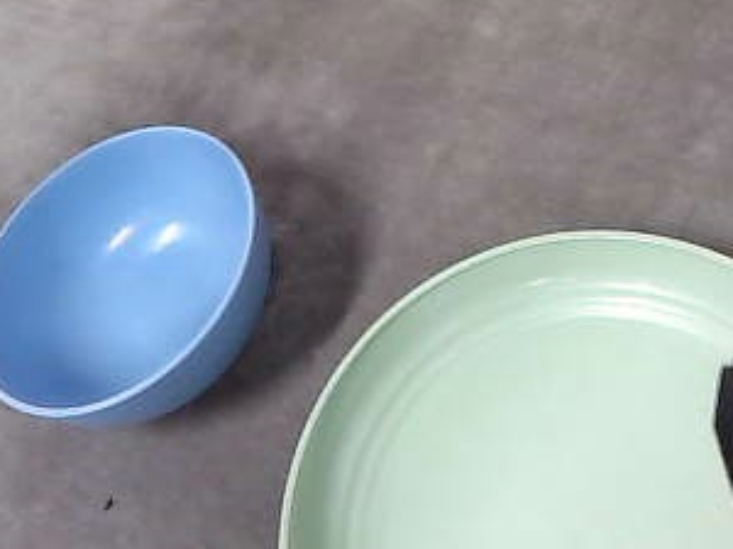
Does a 240 mm opening suffice to grasp the blue bowl @ (125,274) across its width? Yes
Can you tell me which is farther away, the blue bowl @ (125,274) or the green plate @ (511,530)? The blue bowl
